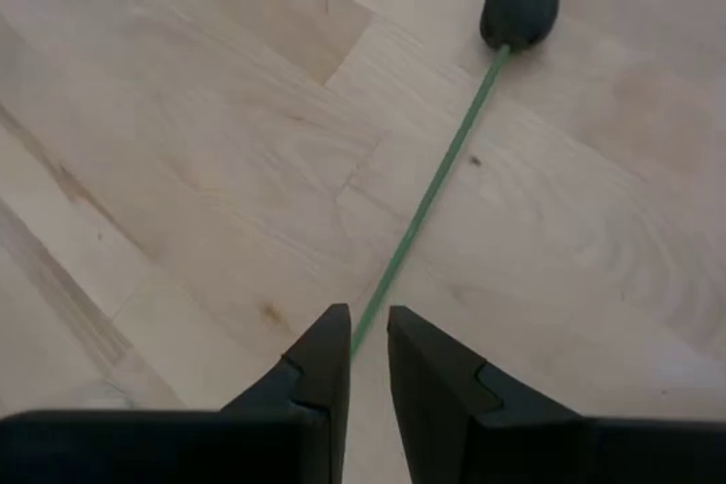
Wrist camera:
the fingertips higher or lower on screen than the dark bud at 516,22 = lower
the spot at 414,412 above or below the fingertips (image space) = below
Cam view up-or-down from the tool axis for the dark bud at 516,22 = up
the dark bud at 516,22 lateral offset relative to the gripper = right by 73 millimeters
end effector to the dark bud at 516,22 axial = 118 millimeters
